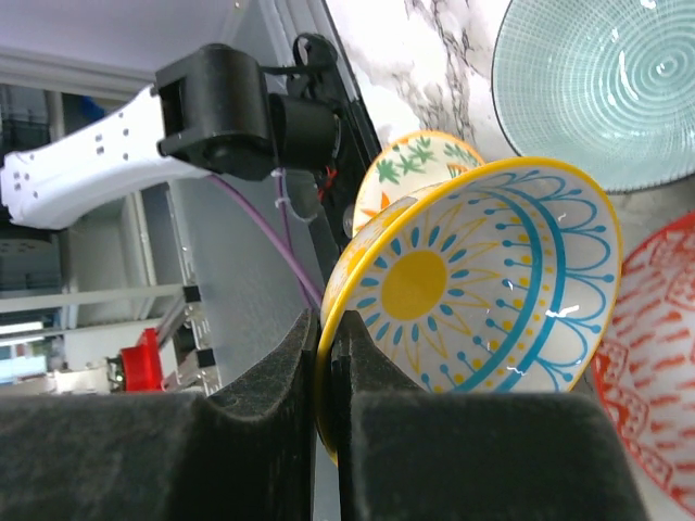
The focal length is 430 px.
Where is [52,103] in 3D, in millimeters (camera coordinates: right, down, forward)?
(-1346, -720, 1914)

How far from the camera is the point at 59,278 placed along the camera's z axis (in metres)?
1.692

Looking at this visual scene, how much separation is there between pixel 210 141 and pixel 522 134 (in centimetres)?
20.4

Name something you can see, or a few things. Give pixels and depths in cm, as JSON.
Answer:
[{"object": "yellow-rimmed bowl", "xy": [489, 282], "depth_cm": 18.4}]

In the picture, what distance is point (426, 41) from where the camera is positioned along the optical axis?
30.4 centimetres

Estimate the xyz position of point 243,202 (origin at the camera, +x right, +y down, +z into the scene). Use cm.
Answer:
(-8.5, -4.8, 34.2)

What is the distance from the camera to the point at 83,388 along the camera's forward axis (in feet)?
2.992

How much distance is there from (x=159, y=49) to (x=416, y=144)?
0.505 metres

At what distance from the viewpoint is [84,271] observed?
194.9 cm

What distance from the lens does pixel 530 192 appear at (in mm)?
146

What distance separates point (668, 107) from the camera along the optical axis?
0.182m

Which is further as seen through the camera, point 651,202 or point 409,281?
point 651,202

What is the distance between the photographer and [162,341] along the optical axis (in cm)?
93.0

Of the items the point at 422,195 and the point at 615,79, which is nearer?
the point at 422,195

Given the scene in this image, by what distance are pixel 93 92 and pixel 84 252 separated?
1.662 meters

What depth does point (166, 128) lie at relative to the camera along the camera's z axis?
0.311m

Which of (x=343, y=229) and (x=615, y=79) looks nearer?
(x=615, y=79)

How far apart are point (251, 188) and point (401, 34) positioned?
288 millimetres
